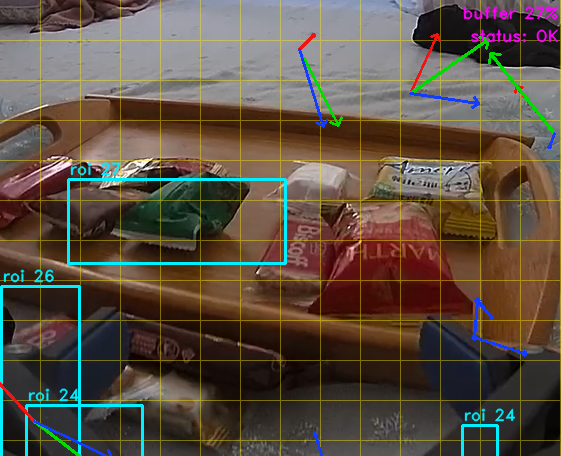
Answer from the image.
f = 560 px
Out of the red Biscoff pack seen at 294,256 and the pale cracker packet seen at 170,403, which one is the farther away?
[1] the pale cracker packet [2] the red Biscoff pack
2

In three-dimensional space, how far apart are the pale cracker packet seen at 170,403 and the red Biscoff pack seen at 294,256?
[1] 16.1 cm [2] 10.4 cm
2

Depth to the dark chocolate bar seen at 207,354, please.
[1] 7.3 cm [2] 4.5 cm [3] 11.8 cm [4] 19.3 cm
4

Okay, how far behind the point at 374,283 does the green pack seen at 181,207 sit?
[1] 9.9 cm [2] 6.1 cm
2

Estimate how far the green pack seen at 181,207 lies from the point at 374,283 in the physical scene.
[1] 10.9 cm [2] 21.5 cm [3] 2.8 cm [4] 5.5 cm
1

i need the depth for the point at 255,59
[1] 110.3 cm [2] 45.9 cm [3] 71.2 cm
3

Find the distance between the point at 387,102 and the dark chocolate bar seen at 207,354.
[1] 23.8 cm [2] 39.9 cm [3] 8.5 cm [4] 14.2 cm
2

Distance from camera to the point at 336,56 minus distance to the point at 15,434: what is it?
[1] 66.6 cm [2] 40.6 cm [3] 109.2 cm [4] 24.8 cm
1

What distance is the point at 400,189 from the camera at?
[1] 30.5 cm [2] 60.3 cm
1

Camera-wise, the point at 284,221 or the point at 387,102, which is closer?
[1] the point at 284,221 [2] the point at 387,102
1

